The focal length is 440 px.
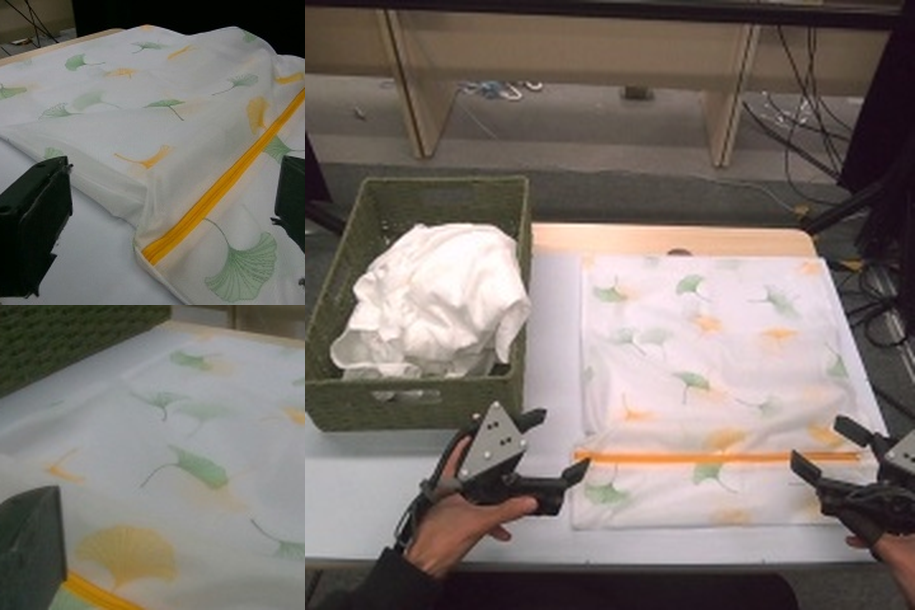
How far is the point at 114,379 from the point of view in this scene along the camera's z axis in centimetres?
44.6

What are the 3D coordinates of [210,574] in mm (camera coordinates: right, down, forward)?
(30, 59, 220)

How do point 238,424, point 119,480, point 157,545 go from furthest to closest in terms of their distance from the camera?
1. point 238,424
2. point 119,480
3. point 157,545

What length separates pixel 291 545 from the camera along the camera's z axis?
0.770 ft

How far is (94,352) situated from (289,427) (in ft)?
0.862

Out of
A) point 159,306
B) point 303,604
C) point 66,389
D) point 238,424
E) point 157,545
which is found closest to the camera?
point 303,604

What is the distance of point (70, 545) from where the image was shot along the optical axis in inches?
9.73

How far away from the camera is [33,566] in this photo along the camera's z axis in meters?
0.083

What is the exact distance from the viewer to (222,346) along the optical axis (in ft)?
1.635

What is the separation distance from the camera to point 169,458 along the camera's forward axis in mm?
316

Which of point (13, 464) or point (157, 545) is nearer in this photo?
point (157, 545)

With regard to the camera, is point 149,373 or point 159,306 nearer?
point 149,373

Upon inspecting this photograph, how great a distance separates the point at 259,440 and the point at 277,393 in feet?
0.273

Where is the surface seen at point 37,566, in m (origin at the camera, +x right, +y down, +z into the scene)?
(-0.022, 0.021, 0.085)

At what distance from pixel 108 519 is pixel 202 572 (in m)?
0.068

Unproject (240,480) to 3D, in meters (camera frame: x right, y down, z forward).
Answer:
(0.059, 0.016, 0.288)

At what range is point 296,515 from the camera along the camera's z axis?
255mm

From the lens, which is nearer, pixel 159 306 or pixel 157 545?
pixel 157 545

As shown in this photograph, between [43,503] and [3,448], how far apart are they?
28.2 centimetres

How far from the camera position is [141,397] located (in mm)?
406

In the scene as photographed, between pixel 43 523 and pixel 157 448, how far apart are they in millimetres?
243

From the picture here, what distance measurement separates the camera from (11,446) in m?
0.356

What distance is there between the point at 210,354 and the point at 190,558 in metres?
0.303
